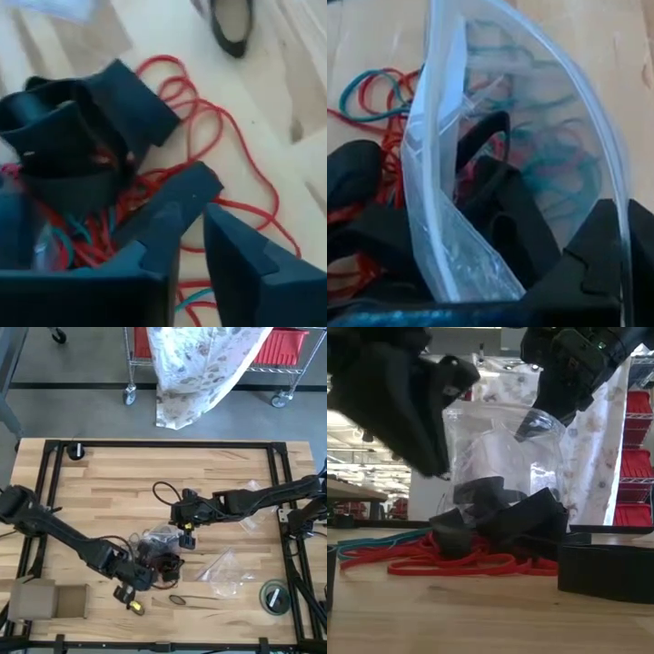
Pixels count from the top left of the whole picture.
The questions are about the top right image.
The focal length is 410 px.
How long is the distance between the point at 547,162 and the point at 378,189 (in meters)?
0.096

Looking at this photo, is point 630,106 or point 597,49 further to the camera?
point 597,49

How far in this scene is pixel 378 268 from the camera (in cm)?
23.5

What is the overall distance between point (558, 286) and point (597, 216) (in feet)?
0.102

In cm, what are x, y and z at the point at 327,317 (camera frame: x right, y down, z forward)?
(-7.3, 7.1, 20.9)

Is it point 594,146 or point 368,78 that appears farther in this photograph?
point 368,78

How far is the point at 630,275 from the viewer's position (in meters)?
0.081

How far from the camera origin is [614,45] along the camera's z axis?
0.272 m

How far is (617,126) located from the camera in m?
0.250

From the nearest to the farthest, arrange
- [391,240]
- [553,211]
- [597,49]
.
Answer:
[391,240] < [553,211] < [597,49]

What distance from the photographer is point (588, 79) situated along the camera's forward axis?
26.6cm

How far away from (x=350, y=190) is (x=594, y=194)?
13.3cm

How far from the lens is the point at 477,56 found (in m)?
0.279

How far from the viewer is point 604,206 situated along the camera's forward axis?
0.095 meters

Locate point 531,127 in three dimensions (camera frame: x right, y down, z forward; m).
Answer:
(0.026, -0.022, 0.253)

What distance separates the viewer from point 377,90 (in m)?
0.290

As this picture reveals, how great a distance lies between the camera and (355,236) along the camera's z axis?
0.721 ft

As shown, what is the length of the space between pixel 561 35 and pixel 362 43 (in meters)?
0.140

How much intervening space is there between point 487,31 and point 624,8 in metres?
0.102

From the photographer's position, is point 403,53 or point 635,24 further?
point 403,53

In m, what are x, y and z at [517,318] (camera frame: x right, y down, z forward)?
(0.002, 0.014, 0.036)

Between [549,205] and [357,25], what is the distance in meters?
0.194

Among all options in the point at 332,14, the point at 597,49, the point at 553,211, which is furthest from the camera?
the point at 332,14
